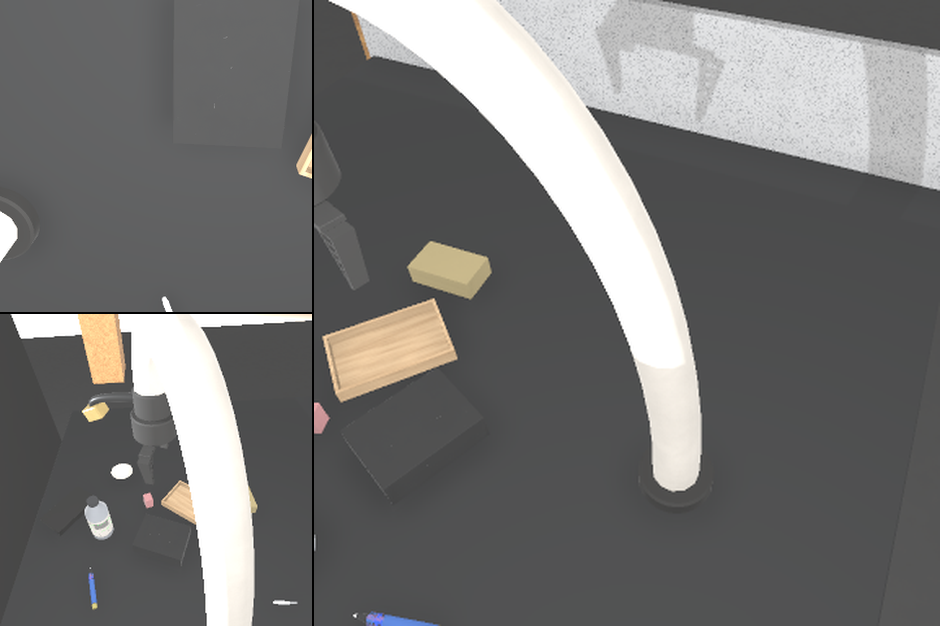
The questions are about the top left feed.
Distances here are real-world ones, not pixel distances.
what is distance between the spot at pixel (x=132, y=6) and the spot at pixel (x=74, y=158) 17.7 cm
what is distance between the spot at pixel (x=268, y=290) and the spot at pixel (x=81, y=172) 27.3 cm
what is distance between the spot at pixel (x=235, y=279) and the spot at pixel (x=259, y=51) 29.7 cm
